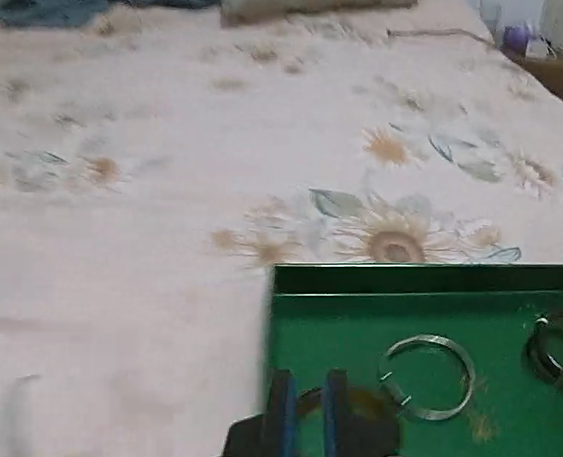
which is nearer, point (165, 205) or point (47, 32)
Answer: point (165, 205)
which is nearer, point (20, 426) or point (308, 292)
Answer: point (20, 426)
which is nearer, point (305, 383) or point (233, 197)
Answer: point (305, 383)
